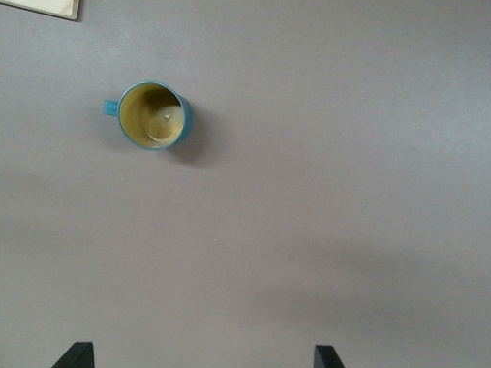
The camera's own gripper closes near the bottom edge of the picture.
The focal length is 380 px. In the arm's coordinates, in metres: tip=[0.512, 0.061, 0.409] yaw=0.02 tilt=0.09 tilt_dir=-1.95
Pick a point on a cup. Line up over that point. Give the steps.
Cup: at (155, 117)
Going straight down, the gripper lands at: (231, 201)
Gap right in the picture ≈ -0.108 m
Gap up in the picture ≈ 0.125 m
Picture right, in the arm's axes = (cos(yaw), sin(yaw)) = (cos(0.02), sin(0.02)) = (1.000, 0.020)
Picture up, in the arm's axes = (-sin(yaw), cos(yaw)) = (-0.020, 1.000)
Move = gap right × picture right + gap up × picture up = -0.108 × (1.000, 0.020) + 0.125 × (-0.020, 1.000) = (-0.111, 0.123) m
Target = tip + move = (0.512, 0.061) + (-0.111, 0.123) = (0.401, 0.184) m
Length of the move = √((-0.111)² + 0.123²) = 0.166 m
Lined up before the move (within 0.02 m)? 0.166 ≥ 0.02, so no
